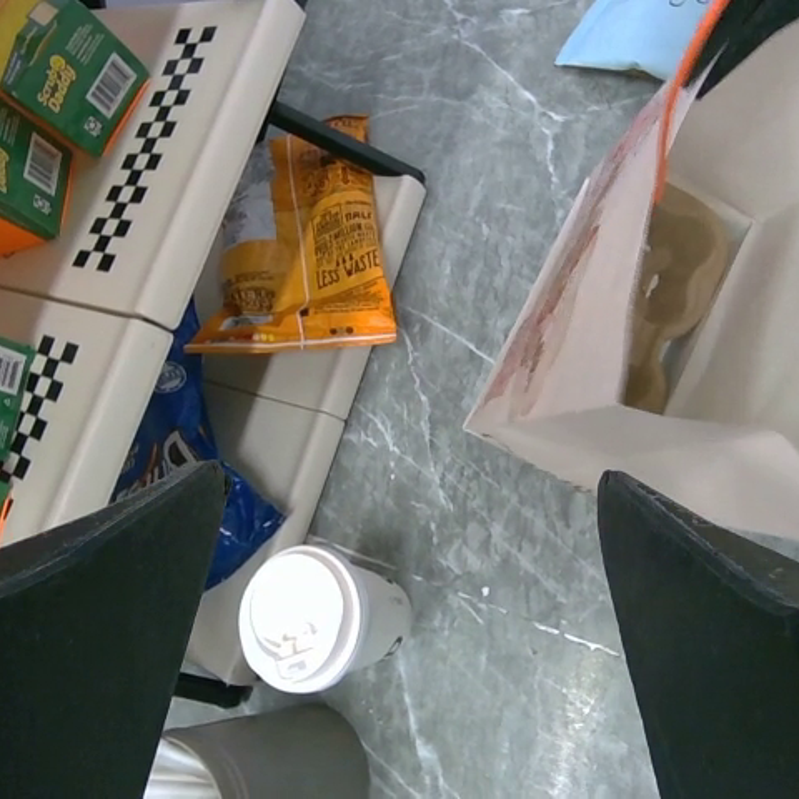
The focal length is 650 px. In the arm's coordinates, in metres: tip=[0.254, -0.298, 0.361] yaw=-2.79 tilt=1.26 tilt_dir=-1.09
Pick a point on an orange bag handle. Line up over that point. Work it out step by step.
Orange bag handle: pixel (671, 104)
Going straight down, the gripper lands at: (620, 593)
Error right in the picture ≈ 0.068 m
Error up in the picture ≈ 0.131 m
Picture right, in the arm's axes = (cos(yaw), sin(yaw)) = (cos(-2.79), sin(-2.79)) = (-0.939, -0.344)
Picture up, in the arm's axes = (-sin(yaw), cos(yaw)) = (0.344, -0.939)
Move = error right * picture right + error up * picture up = 0.068 * (-0.939, -0.344) + 0.131 * (0.344, -0.939) = (-0.019, -0.146) m
Target = tip + move = (0.254, -0.298) + (-0.019, -0.146) = (0.235, -0.444) m
Length of the move = sqrt((-0.019)^2 + (-0.146)^2) = 0.147 m
Lined up before moving (within 0.02 m)? 0.147 >= 0.02, so no
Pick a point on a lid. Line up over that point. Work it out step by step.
Lid: pixel (300, 625)
Going straight down, the gripper lands at: (620, 593)
Error right in the picture ≈ -0.180 m
Error up in the picture ≈ -0.024 m
Picture right, in the arm's axes = (cos(yaw), sin(yaw)) = (cos(-2.79), sin(-2.79)) = (-0.939, -0.344)
Picture up, in the arm's axes = (-sin(yaw), cos(yaw)) = (0.344, -0.939)
Move = error right * picture right + error up * picture up = -0.180 * (-0.939, -0.344) + (-0.024) * (0.344, -0.939) = (0.161, 0.084) m
Target = tip + move = (0.254, -0.298) + (0.161, 0.084) = (0.415, -0.214) m
Length of the move = sqrt(0.161^2 + 0.084^2) = 0.182 m
Lined up before moving (within 0.02 m)? 0.182 >= 0.02, so no
